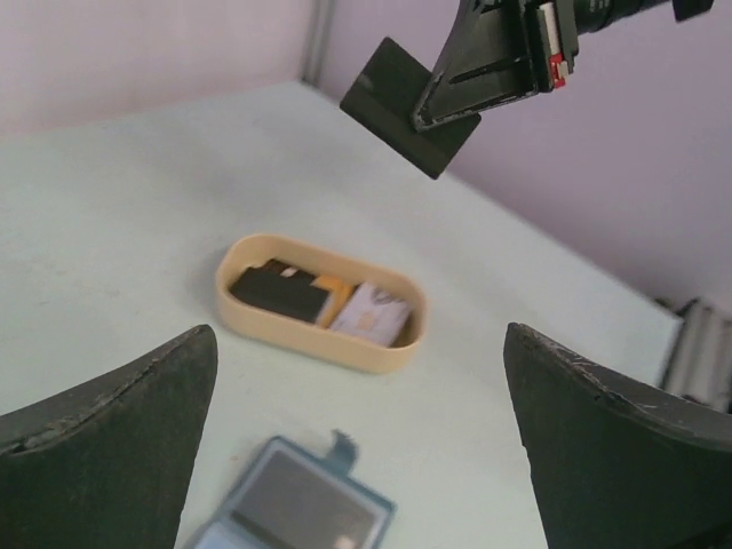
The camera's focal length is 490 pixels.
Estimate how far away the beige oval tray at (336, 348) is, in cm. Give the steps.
Physical span ~ 19.3 cm
Opposite edges: (217, 271), (423, 336)
Span in the image = sqrt((423 - 217)**2 + (336 - 271)**2) = 216 px
Depth = focal length * physical span / span in the image = 490 * 19.3 / 216 = 43.8 cm
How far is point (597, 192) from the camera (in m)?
0.688
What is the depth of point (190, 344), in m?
0.127
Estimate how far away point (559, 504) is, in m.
0.108
